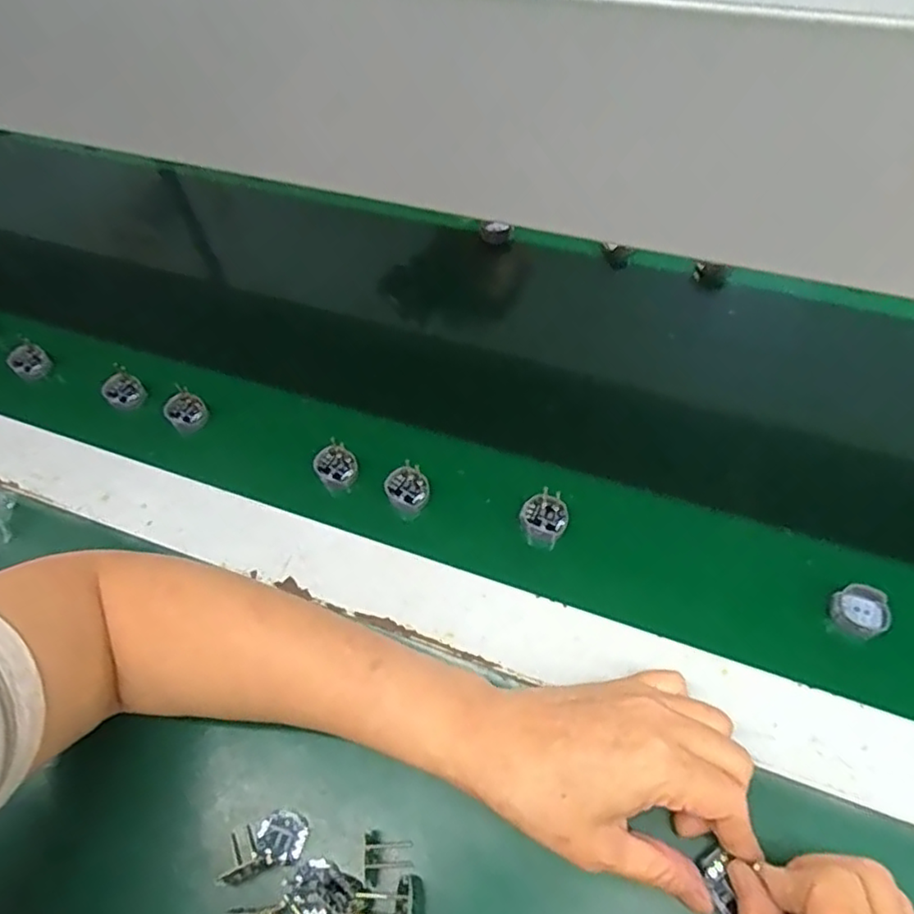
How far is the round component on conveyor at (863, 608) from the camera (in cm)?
36.6
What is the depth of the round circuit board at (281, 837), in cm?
31.9
